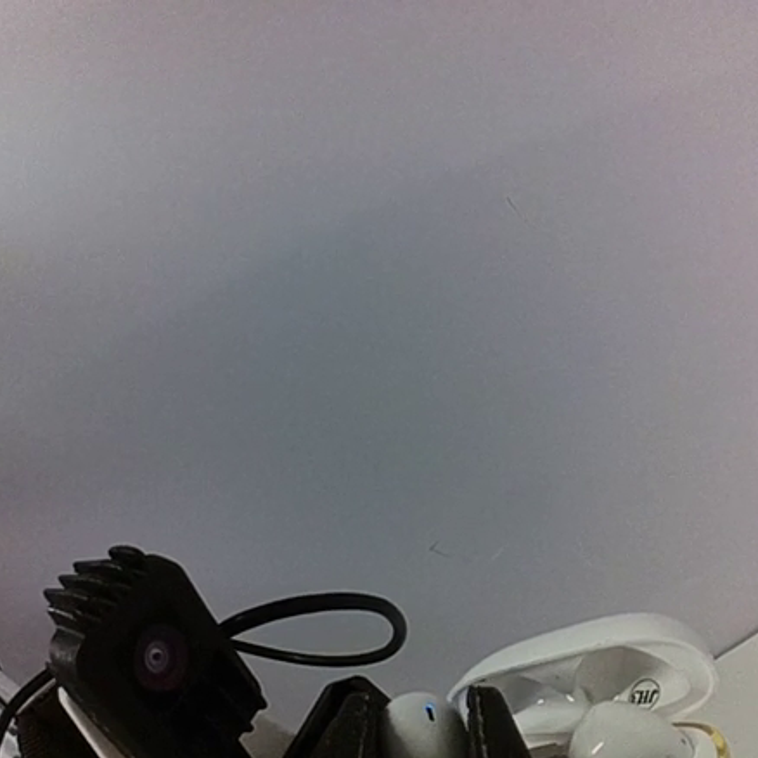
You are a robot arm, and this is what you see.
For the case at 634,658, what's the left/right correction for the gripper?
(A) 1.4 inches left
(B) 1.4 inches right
B
